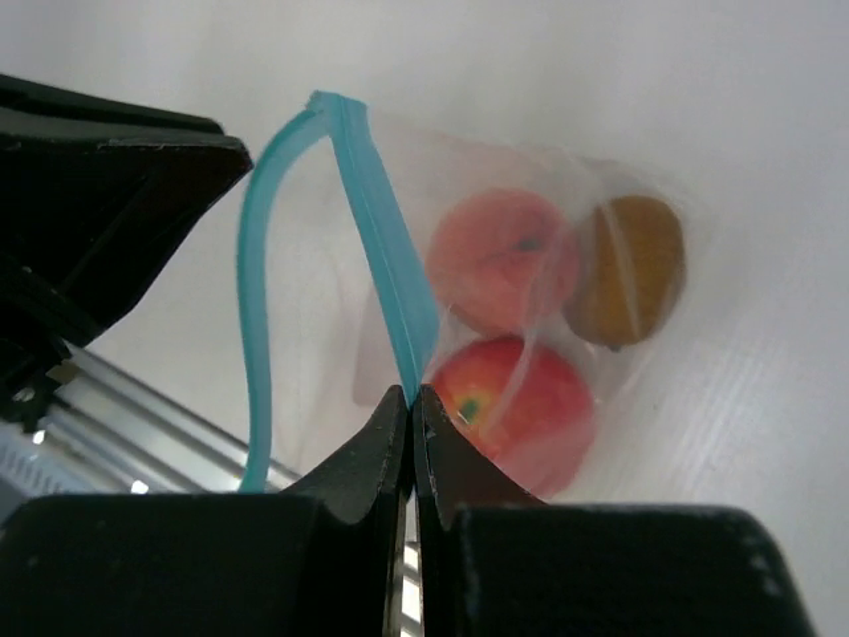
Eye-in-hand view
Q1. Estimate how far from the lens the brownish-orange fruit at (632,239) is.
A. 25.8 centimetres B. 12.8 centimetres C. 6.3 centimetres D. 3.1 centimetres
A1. A

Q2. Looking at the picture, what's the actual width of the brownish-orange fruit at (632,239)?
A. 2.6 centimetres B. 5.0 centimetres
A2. B

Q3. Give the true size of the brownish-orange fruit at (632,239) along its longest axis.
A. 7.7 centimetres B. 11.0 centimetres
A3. A

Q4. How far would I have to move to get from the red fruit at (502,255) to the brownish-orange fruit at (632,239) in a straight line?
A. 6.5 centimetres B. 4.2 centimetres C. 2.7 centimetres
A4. A

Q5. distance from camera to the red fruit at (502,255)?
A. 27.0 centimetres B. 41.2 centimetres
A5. A

